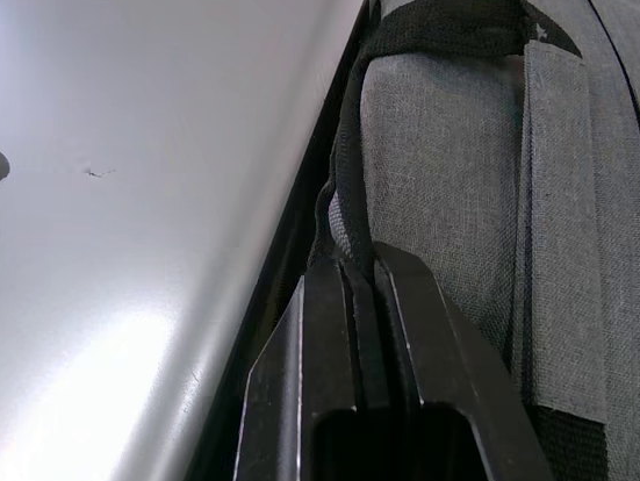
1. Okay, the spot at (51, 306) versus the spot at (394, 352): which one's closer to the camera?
spot at (394, 352)
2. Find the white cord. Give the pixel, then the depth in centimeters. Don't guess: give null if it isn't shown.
null
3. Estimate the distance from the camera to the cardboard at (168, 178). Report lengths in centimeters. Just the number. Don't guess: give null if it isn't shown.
null
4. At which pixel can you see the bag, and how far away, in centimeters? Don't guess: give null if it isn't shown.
(465, 137), 11 centimetres
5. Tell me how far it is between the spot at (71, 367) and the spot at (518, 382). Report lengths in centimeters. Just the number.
8
